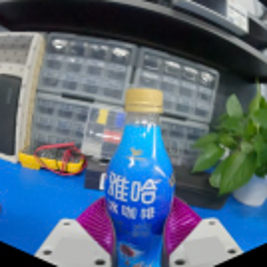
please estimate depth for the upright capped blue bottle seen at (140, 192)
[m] 0.100 metres
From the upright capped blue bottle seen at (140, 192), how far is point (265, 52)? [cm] 102.5 centimetres
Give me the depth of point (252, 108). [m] 0.385 metres
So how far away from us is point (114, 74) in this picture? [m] 0.477 metres
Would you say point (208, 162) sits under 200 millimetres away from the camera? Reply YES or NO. NO
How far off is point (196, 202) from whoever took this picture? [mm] 381 millimetres
